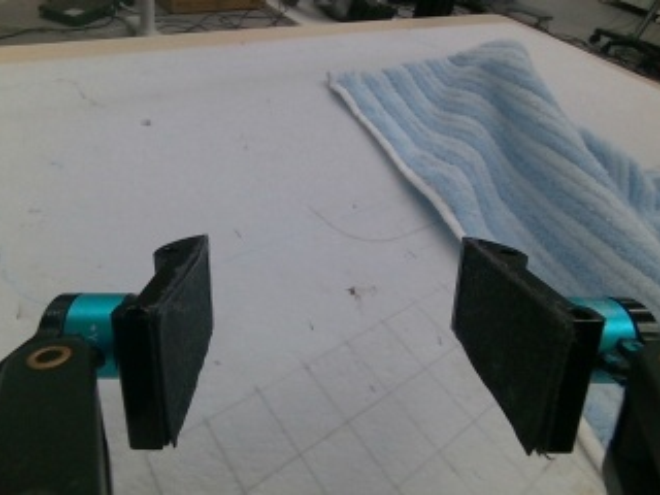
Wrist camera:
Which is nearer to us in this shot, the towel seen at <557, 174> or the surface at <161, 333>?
The surface at <161, 333>

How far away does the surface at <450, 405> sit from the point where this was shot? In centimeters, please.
~16.3 cm

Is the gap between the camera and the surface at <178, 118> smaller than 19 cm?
Nope

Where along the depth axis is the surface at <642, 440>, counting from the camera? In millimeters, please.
~68 mm

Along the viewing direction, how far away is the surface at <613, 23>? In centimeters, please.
~351.7 cm

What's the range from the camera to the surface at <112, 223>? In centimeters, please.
~18.6 cm

